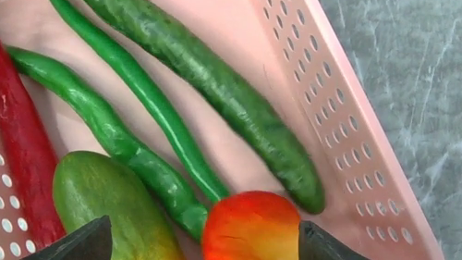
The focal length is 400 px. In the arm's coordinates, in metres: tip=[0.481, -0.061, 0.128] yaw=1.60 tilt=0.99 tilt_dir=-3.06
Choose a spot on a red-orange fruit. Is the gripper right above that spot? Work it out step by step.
Red-orange fruit: at (253, 243)
Going straight down, the gripper lands at: (214, 226)
Gap right in the image: about 0.019 m
Gap up in the image: about -0.009 m
Image right, in the arm's axes = (cos(yaw), sin(yaw)) = (cos(1.60), sin(1.60)) = (-0.029, 1.000)
Image up, in the arm's axes = (-sin(yaw), cos(yaw)) = (-1.000, -0.029)
Move = gap right * image right + gap up * image up = 0.019 * (-0.029, 1.000) + (-0.009) * (-1.000, -0.029) = (0.008, 0.019) m
New position = tip + move = (0.481, -0.061) + (0.008, 0.019) = (0.489, -0.042) m
Length of the move = sqrt(0.008^2 + 0.019^2) = 0.021 m
Lined up (within 0.02 m)? 0.021 >= 0.02, so no
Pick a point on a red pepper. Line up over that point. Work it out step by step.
Red pepper: at (22, 142)
Going straight down, the gripper lands at: (214, 226)
Gap right in the image: about -0.126 m
Gap up in the image: about 0.053 m
Image right, in the arm's axes = (cos(yaw), sin(yaw)) = (cos(1.60), sin(1.60)) = (-0.029, 1.000)
Image up, in the arm's axes = (-sin(yaw), cos(yaw)) = (-1.000, -0.029)
Move = gap right * image right + gap up * image up = -0.126 * (-0.029, 1.000) + 0.053 * (-1.000, -0.029) = (-0.049, -0.128) m
New position = tip + move = (0.481, -0.061) + (-0.049, -0.128) = (0.432, -0.189) m
Length of the move = sqrt((-0.049)^2 + (-0.128)^2) = 0.137 m
Already lined up (within 0.02 m)? 0.137 >= 0.02, so no
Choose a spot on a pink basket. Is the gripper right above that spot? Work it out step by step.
Pink basket: at (336, 123)
Going straight down, the gripper lands at: (214, 226)
Gap right in the image: about 0.065 m
Gap up in the image: about 0.055 m
Image right, in the arm's axes = (cos(yaw), sin(yaw)) = (cos(1.60), sin(1.60)) = (-0.029, 1.000)
Image up, in the arm's axes = (-sin(yaw), cos(yaw)) = (-1.000, -0.029)
Move = gap right * image right + gap up * image up = 0.065 * (-0.029, 1.000) + 0.055 * (-1.000, -0.029) = (-0.057, 0.063) m
New position = tip + move = (0.481, -0.061) + (-0.057, 0.063) = (0.424, 0.002) m
Length of the move = sqrt((-0.057)^2 + 0.063^2) = 0.085 m
Lined up (within 0.02 m)? 0.085 >= 0.02, so no
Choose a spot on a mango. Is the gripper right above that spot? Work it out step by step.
Mango: at (139, 253)
Going straight down, the gripper lands at: (214, 226)
Gap right in the image: about -0.038 m
Gap up in the image: about -0.014 m
Image right, in the arm's axes = (cos(yaw), sin(yaw)) = (cos(1.60), sin(1.60)) = (-0.029, 1.000)
Image up, in the arm's axes = (-sin(yaw), cos(yaw)) = (-1.000, -0.029)
Move = gap right * image right + gap up * image up = -0.038 * (-0.029, 1.000) + (-0.014) * (-1.000, -0.029) = (0.015, -0.038) m
New position = tip + move = (0.481, -0.061) + (0.015, -0.038) = (0.496, -0.099) m
Length of the move = sqrt(0.015^2 + (-0.038)^2) = 0.041 m
Lined up (within 0.02 m)? 0.041 >= 0.02, so no
